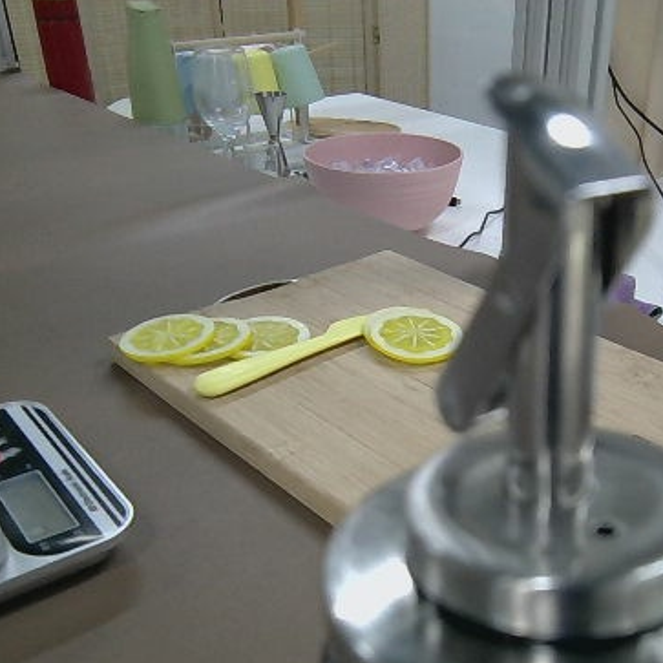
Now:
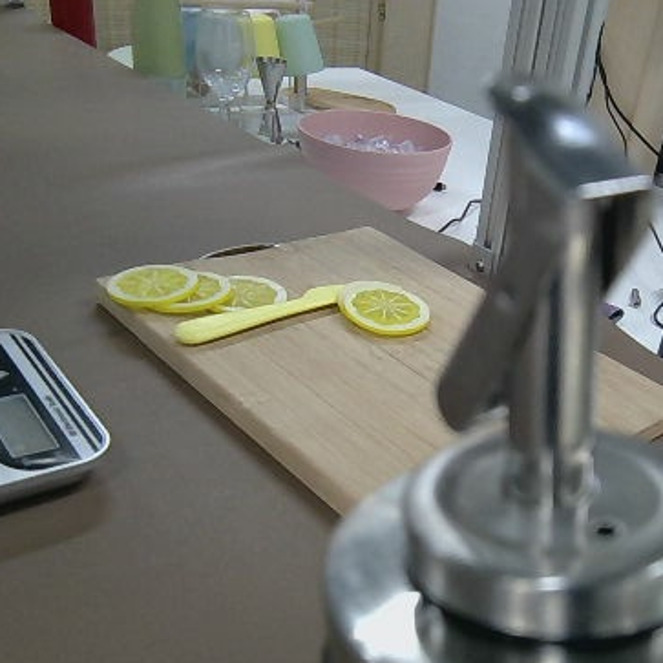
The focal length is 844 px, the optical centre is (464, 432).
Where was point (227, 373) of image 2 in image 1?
[253, 423]
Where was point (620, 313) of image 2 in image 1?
[658, 310]
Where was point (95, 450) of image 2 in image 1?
[119, 524]
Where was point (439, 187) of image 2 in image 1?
[453, 202]
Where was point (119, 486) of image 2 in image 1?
[148, 561]
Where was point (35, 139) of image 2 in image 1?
[39, 200]
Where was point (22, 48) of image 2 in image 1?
[22, 111]
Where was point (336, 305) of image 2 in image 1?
[363, 337]
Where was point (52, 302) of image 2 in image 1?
[65, 366]
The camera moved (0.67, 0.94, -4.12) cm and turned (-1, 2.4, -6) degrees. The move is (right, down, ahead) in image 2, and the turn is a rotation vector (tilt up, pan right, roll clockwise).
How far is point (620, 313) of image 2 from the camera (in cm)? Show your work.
Same point in image 1: (658, 310)
Lens distortion: small
Without the rotation = (658, 310) rotated by (1, -2.4, 6) degrees = (634, 315)
Disparity in x = 634 − 620 = 14 px
Pixels from centre = 634 − 464 = 170 px
Depth = (focal length × move right − pixels from centre × move ahead) ÷ disparity = (844 × 0.67 − 170 × (-4.12)) ÷ 14 = (565.48 − (-700.4)) ÷ 14 = 1265.88 ÷ 14 = 90.4 cm
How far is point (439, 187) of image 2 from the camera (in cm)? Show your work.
Same point in image 1: (453, 202)
Lens distortion: small
Without the rotation = (453, 202) rotated by (1, -2.4, 6) degrees = (443, 184)
Disparity in x = 443 − 439 = 4 px, too small to triangulate
Depth ≈ 119.6 cm
